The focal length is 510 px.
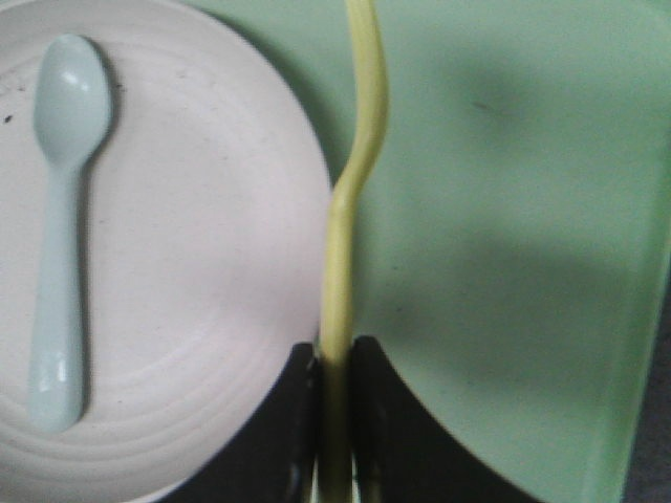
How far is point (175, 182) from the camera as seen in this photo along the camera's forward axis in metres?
0.213

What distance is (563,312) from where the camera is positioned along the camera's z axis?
0.690 feet

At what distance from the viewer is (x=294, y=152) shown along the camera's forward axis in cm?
19.7

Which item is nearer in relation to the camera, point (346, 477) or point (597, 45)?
point (346, 477)

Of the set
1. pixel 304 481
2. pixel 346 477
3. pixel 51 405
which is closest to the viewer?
pixel 304 481

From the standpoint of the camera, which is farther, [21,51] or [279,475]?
[21,51]

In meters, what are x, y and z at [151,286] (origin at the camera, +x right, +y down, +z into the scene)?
(-0.074, 0.019, 0.211)

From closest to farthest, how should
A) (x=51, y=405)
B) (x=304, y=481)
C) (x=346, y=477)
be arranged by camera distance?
(x=304, y=481) → (x=346, y=477) → (x=51, y=405)

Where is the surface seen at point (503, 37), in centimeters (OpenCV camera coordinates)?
(7.2, -8.5, 21.8)

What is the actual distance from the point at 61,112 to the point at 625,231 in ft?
0.762

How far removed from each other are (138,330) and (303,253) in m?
0.075

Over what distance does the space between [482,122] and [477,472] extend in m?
0.175

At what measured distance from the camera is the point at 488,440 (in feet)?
0.682

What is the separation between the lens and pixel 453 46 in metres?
0.218

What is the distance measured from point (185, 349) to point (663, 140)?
212 millimetres

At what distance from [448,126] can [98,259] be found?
0.154 meters

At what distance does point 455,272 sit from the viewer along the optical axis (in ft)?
0.696

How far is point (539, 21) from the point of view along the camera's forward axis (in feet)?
0.715

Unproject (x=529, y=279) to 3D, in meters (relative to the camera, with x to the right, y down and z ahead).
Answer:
(0.080, 0.016, 0.211)

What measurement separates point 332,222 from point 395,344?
0.108 meters

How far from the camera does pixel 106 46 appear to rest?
211 mm

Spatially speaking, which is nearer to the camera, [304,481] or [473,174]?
[304,481]

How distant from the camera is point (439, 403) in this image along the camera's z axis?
209 millimetres
